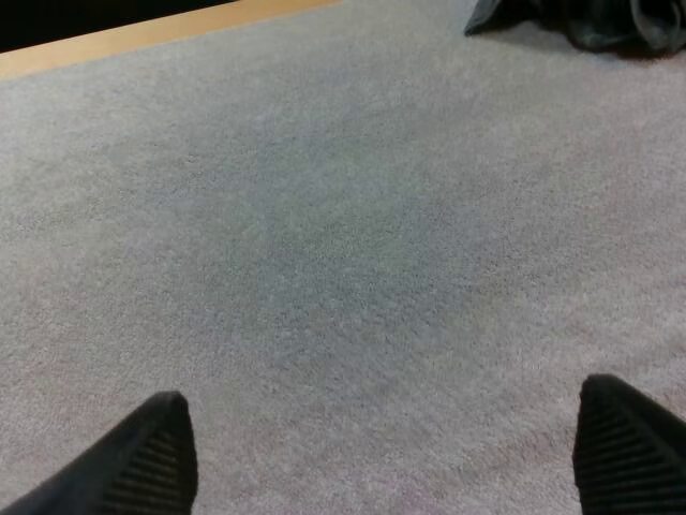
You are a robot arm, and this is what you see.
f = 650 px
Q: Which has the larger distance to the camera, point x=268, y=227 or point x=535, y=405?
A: Point x=268, y=227
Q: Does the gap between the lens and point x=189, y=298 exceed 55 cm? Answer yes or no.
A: No
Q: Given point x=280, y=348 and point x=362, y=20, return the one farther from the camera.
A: Point x=362, y=20
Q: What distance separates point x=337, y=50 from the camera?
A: Approximately 62.7 cm
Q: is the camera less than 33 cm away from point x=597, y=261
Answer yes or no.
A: No
